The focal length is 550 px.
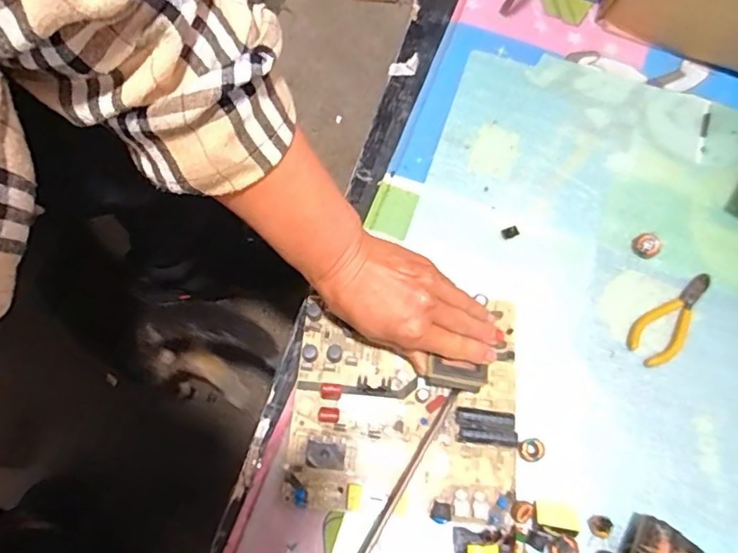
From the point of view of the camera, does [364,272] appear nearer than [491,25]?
Yes

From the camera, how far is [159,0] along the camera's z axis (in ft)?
0.839

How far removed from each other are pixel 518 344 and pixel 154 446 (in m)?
0.506

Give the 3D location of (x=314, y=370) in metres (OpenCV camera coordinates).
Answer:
(-0.045, 0.078, 0.457)

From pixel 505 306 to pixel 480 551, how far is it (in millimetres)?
199

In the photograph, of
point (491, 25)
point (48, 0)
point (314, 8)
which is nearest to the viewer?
point (48, 0)

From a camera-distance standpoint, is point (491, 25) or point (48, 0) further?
point (491, 25)

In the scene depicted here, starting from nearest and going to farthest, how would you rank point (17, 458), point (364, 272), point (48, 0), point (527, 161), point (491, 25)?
1. point (48, 0)
2. point (364, 272)
3. point (527, 161)
4. point (491, 25)
5. point (17, 458)

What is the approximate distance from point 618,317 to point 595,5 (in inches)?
14.09

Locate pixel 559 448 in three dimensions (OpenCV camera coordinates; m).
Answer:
(0.153, 0.139, 0.445)

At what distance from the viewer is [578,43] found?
0.595m

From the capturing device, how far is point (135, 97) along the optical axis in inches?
10.85

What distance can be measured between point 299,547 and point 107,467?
403 mm

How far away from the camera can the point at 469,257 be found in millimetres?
507

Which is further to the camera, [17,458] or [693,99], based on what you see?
[17,458]

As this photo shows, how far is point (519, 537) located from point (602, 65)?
0.476m

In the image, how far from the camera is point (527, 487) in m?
0.431

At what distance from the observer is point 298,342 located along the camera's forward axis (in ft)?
1.561

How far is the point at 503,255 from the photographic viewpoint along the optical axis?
19.93 inches

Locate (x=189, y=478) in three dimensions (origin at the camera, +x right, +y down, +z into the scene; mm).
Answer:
(-232, 262, 716)

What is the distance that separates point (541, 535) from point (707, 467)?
0.154 meters

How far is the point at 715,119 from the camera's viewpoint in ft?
1.859

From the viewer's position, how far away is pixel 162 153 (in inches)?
12.32
